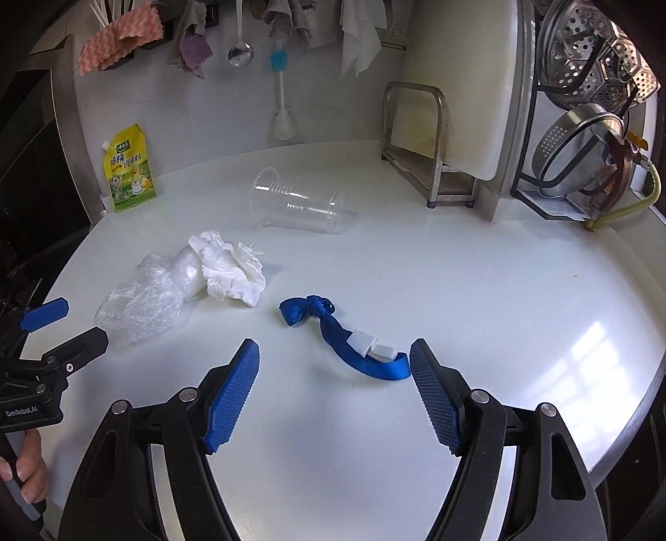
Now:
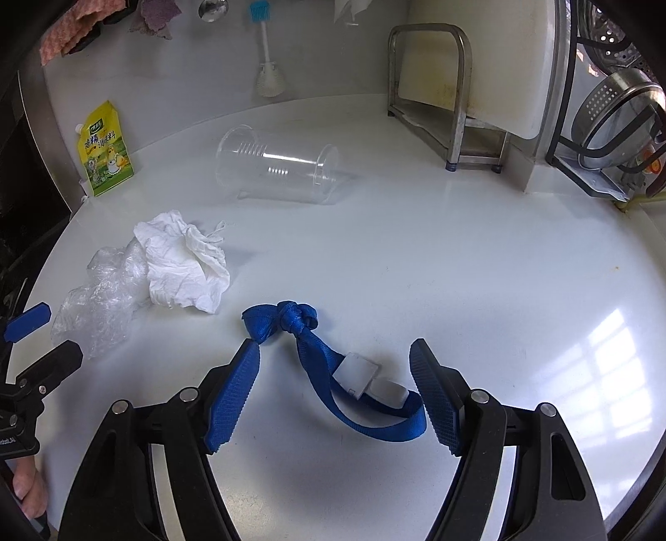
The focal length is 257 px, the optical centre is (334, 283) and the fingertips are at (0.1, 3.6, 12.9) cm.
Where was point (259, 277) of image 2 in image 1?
[287, 283]
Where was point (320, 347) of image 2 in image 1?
[338, 323]
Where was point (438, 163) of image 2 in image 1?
[421, 201]
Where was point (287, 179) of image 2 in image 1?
[302, 213]
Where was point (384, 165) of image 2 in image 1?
[378, 204]
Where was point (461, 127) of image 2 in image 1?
[439, 172]
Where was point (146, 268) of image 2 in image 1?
[200, 270]
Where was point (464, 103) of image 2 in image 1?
[441, 153]
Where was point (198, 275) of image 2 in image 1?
[242, 278]
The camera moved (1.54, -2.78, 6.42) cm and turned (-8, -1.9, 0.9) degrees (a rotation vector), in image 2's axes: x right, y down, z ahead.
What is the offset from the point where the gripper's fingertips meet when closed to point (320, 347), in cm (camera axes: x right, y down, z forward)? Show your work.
In image 1: (338, 323)
Lens distortion: small
Without the rotation = (338, 323) rotated by (8, 1.9, -0.9) degrees = (347, 287)
Parallax in y = 287 - 347 = -60 px
Pixels from centre = 287 - 283 = 4 px
Depth = (focal length * move down - pixels from centre * move ahead) / parallax = (257 * (-2.78) - 4 * 6.42) / (-60) = (-714.46 - 25.68) / (-60) = -740.14 / (-60) = 12.3 cm
Right of the camera = (x - centre x) * depth / focal length = (320 - 334) * 12.3 / 257 = -0.7 cm
Down from the camera = (y - centre y) * depth / focal length = (347 - 283) * 12.3 / 257 = 3.1 cm
From the fingertips = (right, down, depth) - fingertips = (-0.7, 3.1, 12.3) - (0.1, 3.6, 12.9) = (-0.8, -0.5, -0.6) cm
Would the fingertips close on that exact spot? yes
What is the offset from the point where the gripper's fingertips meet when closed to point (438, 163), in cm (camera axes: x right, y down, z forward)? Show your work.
In image 1: (421, 201)
Lens distortion: too large to triangulate
Depth by eye: about 25.2 cm
Right of the camera: about 11.9 cm
Down from the camera: about -13.7 cm
From the fingertips = (right, down, depth) - fingertips = (11.9, -13.7, 25.2) - (0.1, 3.6, 12.9) = (11.8, -17.3, 12.3) cm
Would the fingertips close on that exact spot? no
